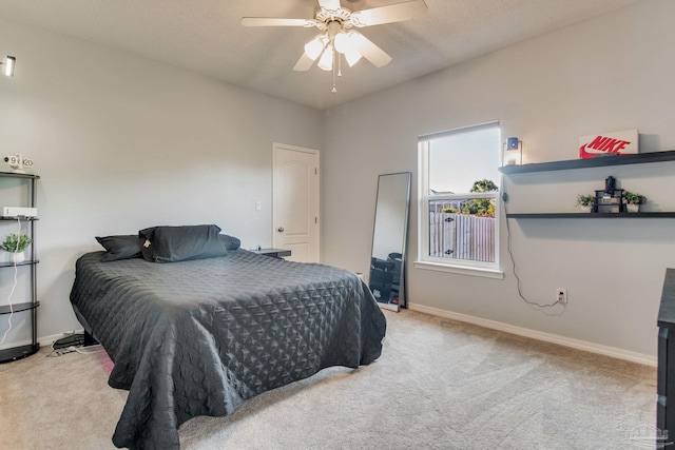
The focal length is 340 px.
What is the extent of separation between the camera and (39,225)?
2859 mm

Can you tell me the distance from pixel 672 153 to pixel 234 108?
404 cm

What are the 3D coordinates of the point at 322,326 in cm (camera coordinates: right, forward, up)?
(-10, 219, -66)

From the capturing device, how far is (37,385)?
2.19 metres

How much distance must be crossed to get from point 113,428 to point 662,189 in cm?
379

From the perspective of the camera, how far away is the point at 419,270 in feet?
12.9

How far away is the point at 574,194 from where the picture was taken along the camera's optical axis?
111 inches

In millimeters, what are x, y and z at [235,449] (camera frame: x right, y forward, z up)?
(-481, 1600, -1062)

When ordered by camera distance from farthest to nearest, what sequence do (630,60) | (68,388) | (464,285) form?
1. (464,285)
2. (630,60)
3. (68,388)

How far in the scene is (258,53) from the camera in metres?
3.27

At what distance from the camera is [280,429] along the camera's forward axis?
1746 millimetres

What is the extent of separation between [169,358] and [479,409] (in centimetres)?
168

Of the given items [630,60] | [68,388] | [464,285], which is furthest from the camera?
[464,285]

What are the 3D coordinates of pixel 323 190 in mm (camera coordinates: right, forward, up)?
(-213, 5062, 521)

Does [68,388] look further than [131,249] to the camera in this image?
No

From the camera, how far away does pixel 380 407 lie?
6.40 ft

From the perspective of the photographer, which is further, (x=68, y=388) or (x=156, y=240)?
(x=156, y=240)

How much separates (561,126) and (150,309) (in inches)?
130

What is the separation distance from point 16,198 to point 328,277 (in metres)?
2.65

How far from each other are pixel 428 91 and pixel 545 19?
1257 millimetres

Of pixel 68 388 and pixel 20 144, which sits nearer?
pixel 68 388

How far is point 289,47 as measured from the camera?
10.4 ft

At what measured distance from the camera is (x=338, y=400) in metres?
2.02
